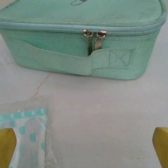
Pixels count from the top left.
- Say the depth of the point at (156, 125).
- 6.5 in
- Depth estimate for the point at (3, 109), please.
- 7.4 in
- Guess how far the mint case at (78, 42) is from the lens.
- 6.9 in
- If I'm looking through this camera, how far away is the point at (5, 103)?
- 7.9 in
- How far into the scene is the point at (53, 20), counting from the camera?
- 7.0 in
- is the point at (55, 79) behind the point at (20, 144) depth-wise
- yes
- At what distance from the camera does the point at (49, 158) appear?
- 5.9 in
